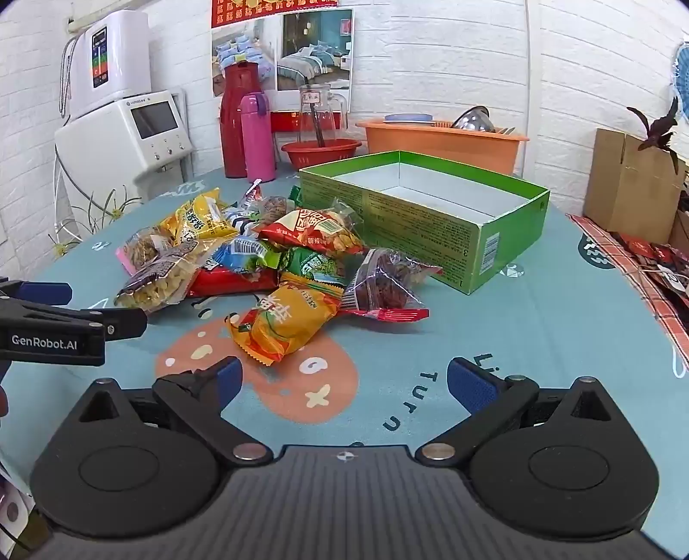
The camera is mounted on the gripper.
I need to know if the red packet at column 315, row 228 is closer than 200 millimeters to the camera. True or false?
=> False.
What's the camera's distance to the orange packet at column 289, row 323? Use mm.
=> The camera depth at the orange packet at column 289, row 323 is 215 millimeters.
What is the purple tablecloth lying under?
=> The tablecloth is blue-green; snack packets and a box are on it.
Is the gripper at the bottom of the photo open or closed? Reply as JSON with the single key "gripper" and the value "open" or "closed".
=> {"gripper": "open"}
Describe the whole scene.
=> A table with a blue-green printed cloth holds a pile of colourful snack packets next to an open, empty-looking green box. Behind them are a red flask, a pink flask, a glass jug, a red basin and an orange tub, against a white brick-patterned wall. A white device with a screen stands on the left, a brown cardboard box is on the right, and a black gripper is in the foreground.
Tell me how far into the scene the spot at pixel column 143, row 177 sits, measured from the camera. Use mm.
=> The spot at pixel column 143, row 177 lies at roughly 696 millimeters from the camera.
